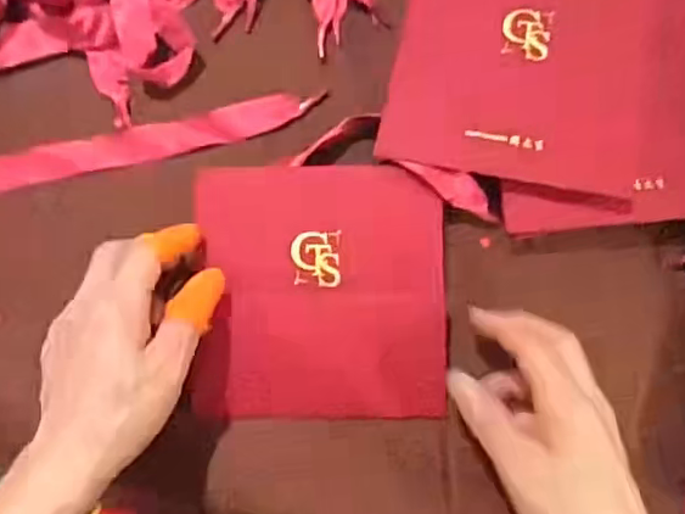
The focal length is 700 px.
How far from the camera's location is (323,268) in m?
0.391

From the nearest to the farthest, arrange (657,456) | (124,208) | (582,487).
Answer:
1. (582,487)
2. (657,456)
3. (124,208)

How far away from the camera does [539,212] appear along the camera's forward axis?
0.389 meters

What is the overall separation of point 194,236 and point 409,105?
140mm

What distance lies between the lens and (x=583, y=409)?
31.8 cm

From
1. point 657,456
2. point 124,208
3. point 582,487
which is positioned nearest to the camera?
point 582,487

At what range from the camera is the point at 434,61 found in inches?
15.67

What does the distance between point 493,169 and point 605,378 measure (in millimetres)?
136

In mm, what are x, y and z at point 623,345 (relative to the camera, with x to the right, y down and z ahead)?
(162, 51, 392)

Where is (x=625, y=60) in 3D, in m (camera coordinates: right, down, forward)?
(0.158, -0.108, 0.389)

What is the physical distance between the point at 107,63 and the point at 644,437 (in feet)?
1.244

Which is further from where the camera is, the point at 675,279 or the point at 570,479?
the point at 675,279

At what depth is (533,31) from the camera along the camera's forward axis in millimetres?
399

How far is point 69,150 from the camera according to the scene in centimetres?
43.4

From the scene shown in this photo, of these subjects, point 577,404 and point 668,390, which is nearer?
point 577,404

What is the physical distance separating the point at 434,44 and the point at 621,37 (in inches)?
4.14

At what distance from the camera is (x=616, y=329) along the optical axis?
393 mm

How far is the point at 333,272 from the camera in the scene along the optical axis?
390 mm

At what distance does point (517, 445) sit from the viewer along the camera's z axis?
0.312 m

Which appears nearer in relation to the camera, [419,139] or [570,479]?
[570,479]

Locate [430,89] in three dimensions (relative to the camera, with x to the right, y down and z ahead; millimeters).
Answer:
(50, -93, 396)

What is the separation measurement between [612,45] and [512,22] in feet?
0.188
